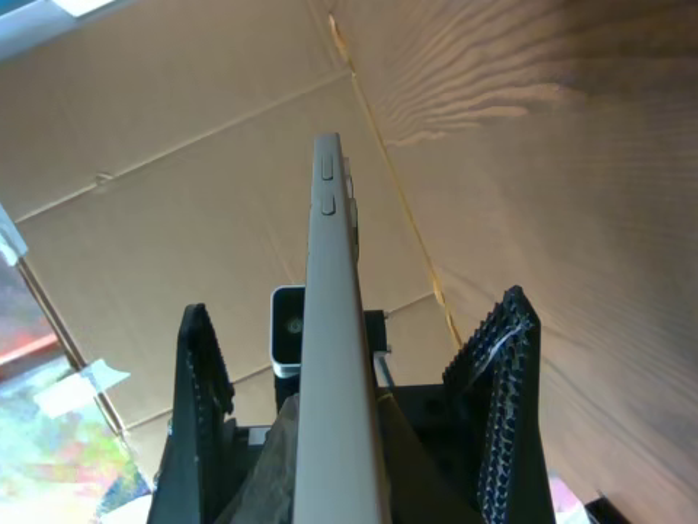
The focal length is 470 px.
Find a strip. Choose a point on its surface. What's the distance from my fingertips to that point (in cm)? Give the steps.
Where the fingertips would meet: pixel (323, 433), depth ≈ 9.5 cm
Strip: pixel (64, 398), depth ≈ 76.9 cm
Forward = object depth − fingertip depth = 76.9 − 9.5 = 67.4 cm
Right of the fingertips ≈ -42.6 cm
Down from the fingertips ≈ 19.2 cm
Distance = √(forward² + right² + down²) = √(67.4² + (-42.6)² + 19.2²) = 82.0 cm
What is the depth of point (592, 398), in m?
0.383
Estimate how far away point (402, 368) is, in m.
0.812
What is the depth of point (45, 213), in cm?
71.3
